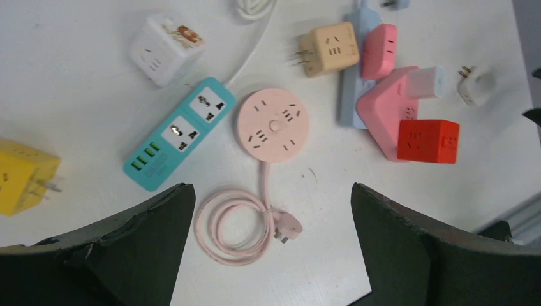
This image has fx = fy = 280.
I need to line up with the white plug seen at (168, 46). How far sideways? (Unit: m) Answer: left by 0.109
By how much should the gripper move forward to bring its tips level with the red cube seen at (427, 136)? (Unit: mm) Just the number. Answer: 180
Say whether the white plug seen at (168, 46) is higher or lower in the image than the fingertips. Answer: higher
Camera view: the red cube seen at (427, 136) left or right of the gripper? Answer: right
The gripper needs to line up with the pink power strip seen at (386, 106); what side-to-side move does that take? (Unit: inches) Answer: right by 6.4
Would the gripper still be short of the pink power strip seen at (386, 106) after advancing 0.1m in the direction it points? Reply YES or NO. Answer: YES
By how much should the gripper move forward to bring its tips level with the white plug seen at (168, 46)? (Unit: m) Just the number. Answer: 0.193
